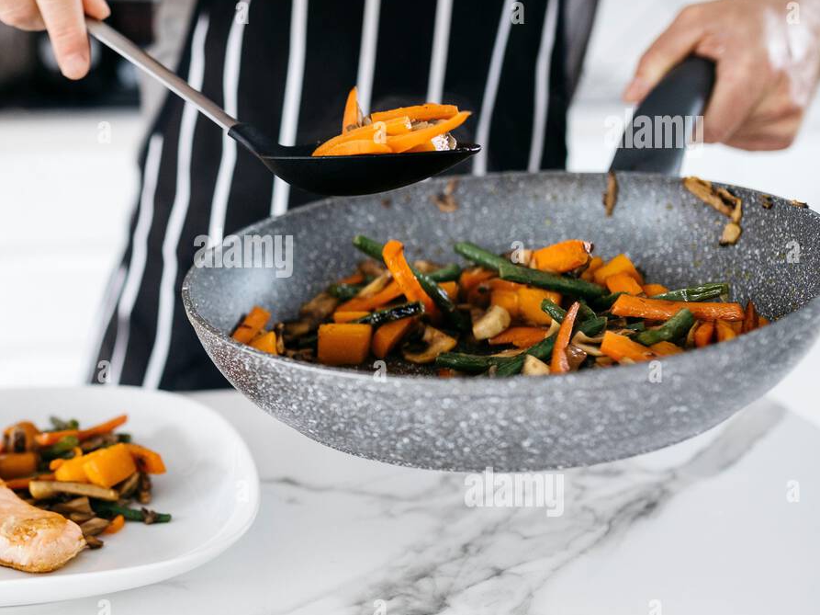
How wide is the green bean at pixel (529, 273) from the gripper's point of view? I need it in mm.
9 millimeters
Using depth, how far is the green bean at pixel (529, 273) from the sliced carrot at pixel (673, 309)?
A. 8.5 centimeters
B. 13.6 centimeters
A.
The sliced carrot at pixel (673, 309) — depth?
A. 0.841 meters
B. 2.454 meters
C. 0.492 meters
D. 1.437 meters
A.
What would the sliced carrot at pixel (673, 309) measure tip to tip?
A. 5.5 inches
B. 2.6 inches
B.
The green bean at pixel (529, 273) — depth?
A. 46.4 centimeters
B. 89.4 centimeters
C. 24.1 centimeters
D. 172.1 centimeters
B.
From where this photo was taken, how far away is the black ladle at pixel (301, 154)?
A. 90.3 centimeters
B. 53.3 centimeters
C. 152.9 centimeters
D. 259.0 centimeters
A.
